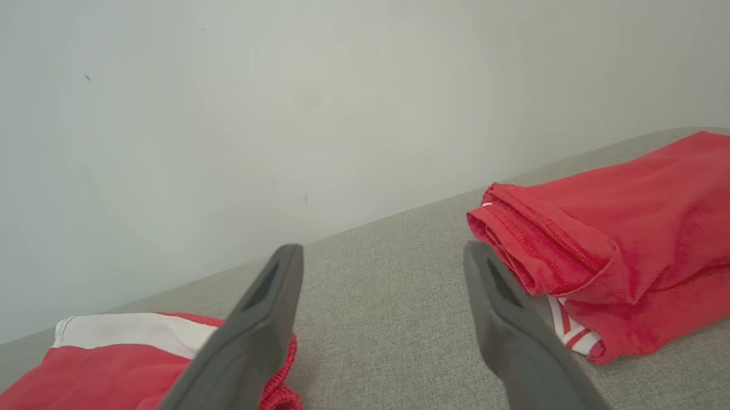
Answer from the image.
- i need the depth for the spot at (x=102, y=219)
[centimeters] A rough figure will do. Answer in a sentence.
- From where the picture was taken, the spot at (x=102, y=219) is about 62 centimeters away.
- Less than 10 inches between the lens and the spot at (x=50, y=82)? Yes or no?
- no
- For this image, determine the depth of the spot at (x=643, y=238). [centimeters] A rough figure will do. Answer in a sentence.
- From where the picture was taken, the spot at (x=643, y=238) is about 19 centimeters away.
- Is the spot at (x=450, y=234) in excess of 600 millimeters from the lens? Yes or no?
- no
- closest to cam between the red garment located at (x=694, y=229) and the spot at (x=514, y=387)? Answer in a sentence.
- Measured from the camera, the closer of the red garment located at (x=694, y=229) and the spot at (x=514, y=387) is the spot at (x=514, y=387).
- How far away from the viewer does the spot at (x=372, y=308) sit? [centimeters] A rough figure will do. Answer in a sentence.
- The distance from the camera to the spot at (x=372, y=308) is 28 centimeters.
